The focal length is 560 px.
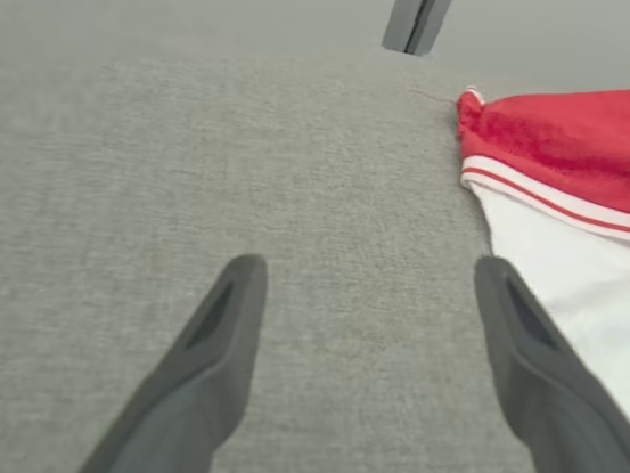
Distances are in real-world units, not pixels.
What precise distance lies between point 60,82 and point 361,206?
0.437 ft

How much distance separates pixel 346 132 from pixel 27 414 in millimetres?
167

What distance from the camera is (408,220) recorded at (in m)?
0.215

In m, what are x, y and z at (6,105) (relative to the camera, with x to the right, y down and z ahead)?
(-0.113, -0.049, 0.220)

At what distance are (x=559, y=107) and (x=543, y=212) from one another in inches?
2.58

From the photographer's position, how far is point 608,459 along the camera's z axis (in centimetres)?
6.2

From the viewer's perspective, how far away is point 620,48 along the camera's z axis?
0.660 metres

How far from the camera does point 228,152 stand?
22.5 centimetres

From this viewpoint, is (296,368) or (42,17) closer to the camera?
(296,368)

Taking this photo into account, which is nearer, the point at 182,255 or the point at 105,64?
the point at 182,255

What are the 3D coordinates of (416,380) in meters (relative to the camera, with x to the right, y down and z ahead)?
(0.030, 0.043, 0.163)

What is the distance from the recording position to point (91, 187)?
0.195 metres

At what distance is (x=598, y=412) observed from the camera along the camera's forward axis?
0.221 feet

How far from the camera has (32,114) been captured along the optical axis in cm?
21.9

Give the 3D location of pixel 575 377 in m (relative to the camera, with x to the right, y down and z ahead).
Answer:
(0.036, 0.019, 0.072)

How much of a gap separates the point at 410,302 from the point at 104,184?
110 mm

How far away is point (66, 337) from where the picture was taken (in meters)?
0.153

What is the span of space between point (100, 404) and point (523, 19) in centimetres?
65.7

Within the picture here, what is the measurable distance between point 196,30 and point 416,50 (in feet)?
1.406

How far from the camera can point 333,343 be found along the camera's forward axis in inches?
6.57

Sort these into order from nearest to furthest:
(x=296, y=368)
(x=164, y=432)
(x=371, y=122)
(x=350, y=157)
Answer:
(x=164, y=432) < (x=296, y=368) < (x=350, y=157) < (x=371, y=122)

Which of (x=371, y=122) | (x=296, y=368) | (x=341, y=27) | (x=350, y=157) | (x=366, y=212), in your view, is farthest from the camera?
(x=341, y=27)

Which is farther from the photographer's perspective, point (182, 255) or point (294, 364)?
point (182, 255)
